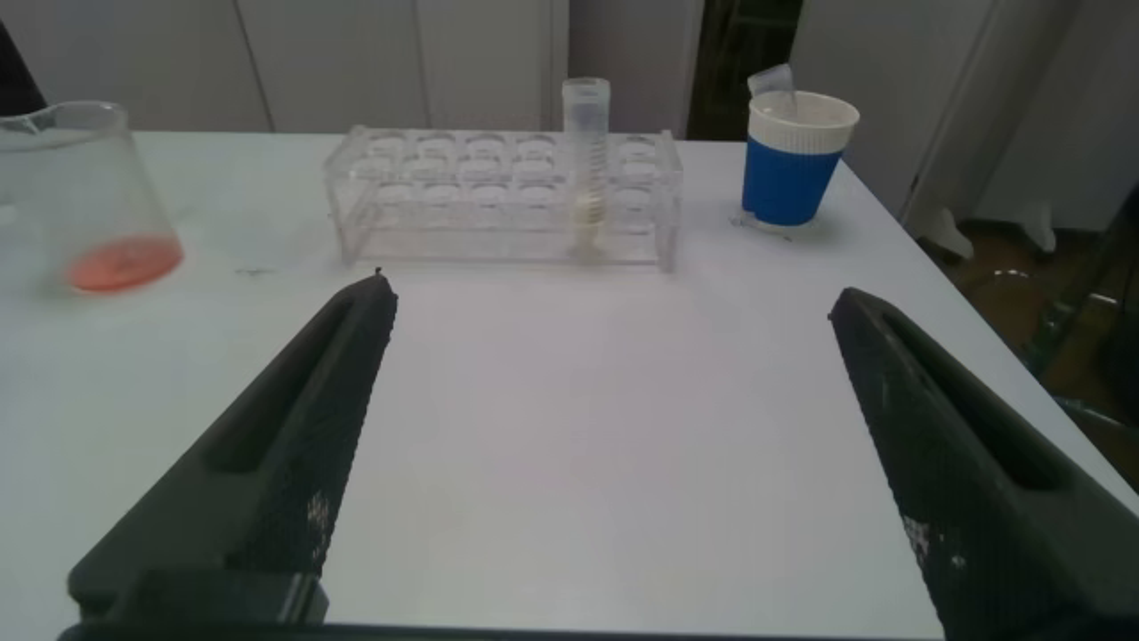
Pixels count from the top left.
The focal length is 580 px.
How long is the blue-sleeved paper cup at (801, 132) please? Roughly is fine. 4 in
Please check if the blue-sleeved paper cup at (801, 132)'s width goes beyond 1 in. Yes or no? yes
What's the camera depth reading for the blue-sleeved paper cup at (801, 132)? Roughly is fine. 16 in
